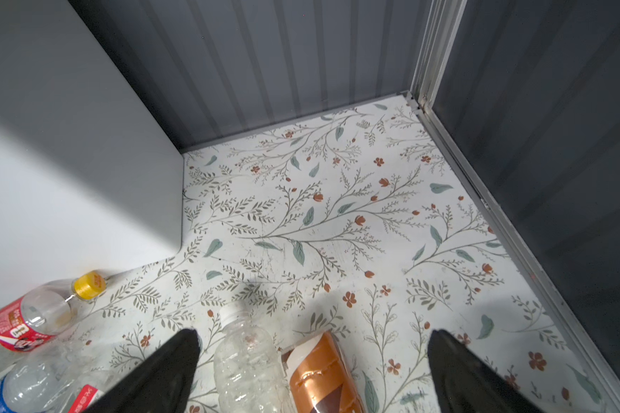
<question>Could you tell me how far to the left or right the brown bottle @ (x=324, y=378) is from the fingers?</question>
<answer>Right 1.2 centimeters</answer>
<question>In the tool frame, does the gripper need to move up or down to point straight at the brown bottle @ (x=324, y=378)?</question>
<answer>Down</answer>
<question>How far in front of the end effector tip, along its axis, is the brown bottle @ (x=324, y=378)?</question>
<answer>6.3 centimeters</answer>
